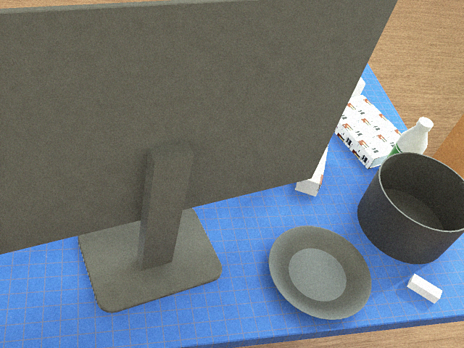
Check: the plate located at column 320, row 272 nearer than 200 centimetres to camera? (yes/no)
yes
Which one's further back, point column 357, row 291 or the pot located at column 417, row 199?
the pot located at column 417, row 199
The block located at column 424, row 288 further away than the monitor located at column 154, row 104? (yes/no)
yes
